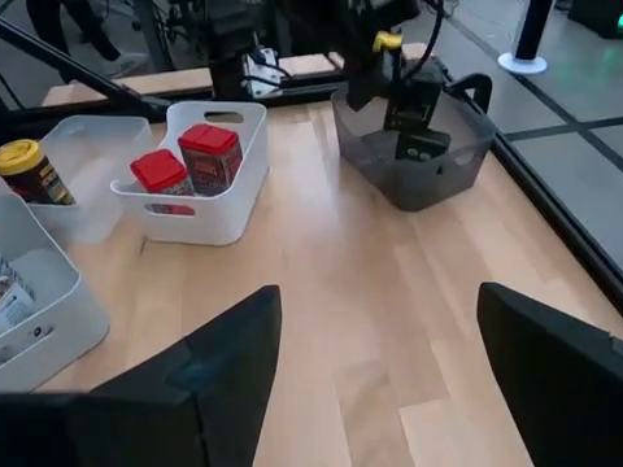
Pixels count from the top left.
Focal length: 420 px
distance from camera to the red box at pixel x=210, y=143 (inches): 20
the yellow-lidded jar at pixel x=20, y=162 max extent (inches): 3
real distance the yellow-lidded jar at pixel x=20, y=162 to the red box at pixel x=210, y=143 (inches): 8
